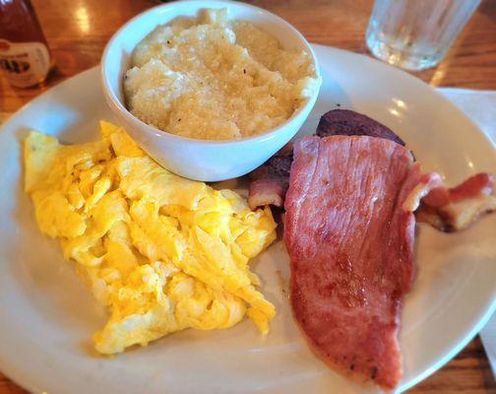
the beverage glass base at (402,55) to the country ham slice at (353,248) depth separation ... 13.5 cm.
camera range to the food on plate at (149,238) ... 34.2 cm.
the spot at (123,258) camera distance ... 33.8 cm.
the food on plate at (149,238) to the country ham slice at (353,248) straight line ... 11.1 cm.
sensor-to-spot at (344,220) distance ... 35.4 cm.
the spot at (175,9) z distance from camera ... 38.0 cm.
